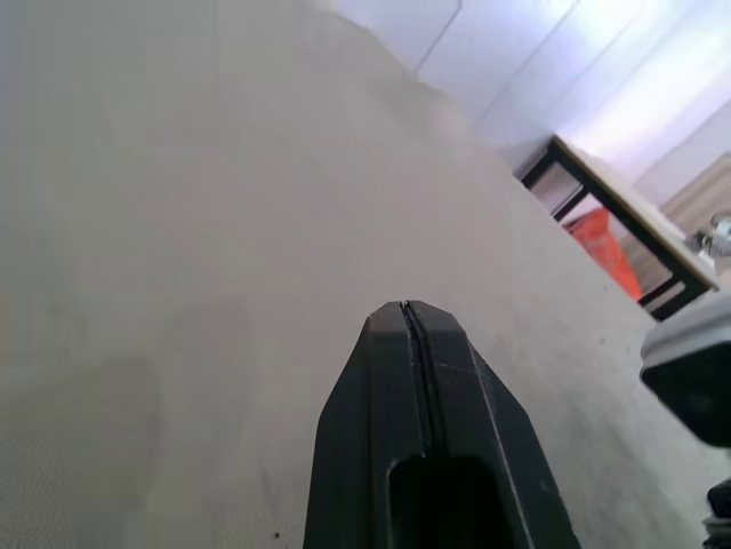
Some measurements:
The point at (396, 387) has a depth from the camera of 67 millimetres.
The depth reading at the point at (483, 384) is 69 millimetres.
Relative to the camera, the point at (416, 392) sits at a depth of 67 millimetres.
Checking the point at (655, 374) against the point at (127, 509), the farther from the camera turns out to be the point at (655, 374).
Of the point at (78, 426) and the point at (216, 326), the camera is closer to the point at (78, 426).
